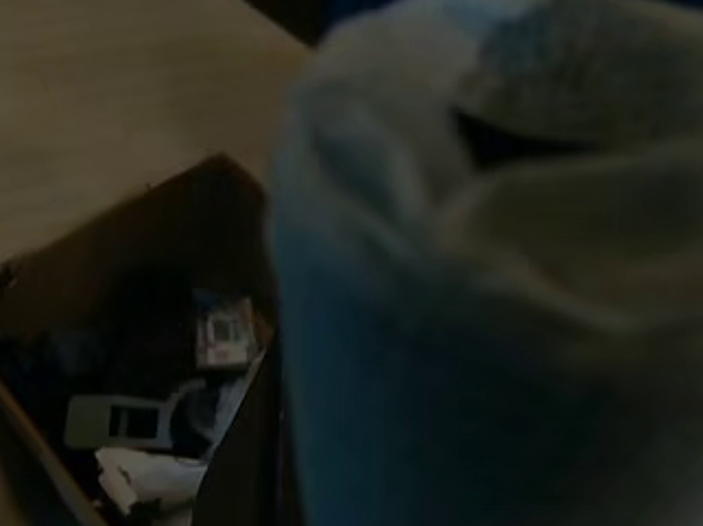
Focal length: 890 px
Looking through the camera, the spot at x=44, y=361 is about 71.5cm away.
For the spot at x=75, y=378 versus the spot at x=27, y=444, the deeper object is the spot at x=75, y=378.
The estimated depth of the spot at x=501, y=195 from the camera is 5.1cm.
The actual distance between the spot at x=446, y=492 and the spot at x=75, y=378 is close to 70.5cm.
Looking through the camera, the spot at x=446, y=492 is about 5.4cm away.
